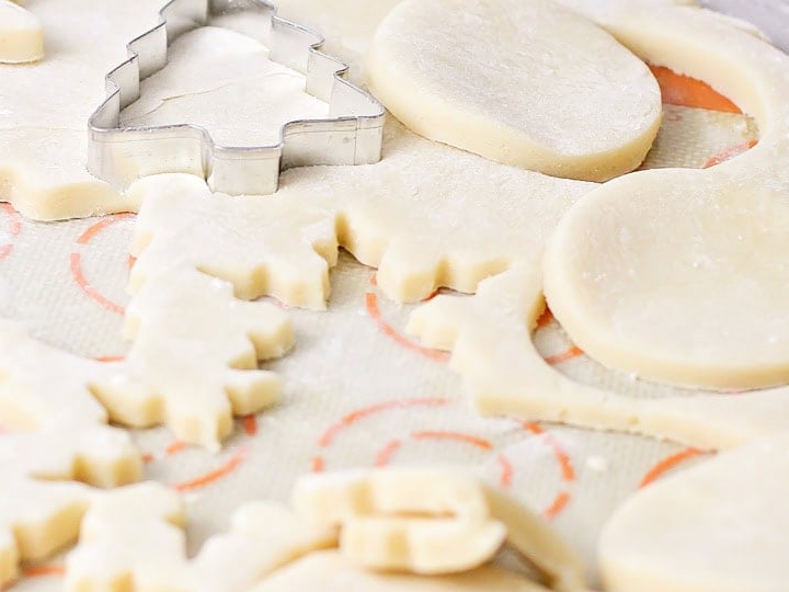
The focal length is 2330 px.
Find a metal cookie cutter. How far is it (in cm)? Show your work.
Location: (197, 143)
Edges: (92, 114), (381, 106)
Apparent size = √((381 − 92)² + (114 − 106)²) = 289 px
Physical size ≈ 7.0 cm
Distance from the camera = focal length × physical size / apparent size = 2330 × 7.0 / 289 = 56.4 cm
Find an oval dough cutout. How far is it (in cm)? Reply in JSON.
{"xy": [702, 282], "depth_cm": 52.1}
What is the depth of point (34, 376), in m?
0.498
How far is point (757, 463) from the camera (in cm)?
47.1
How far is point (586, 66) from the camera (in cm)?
60.1
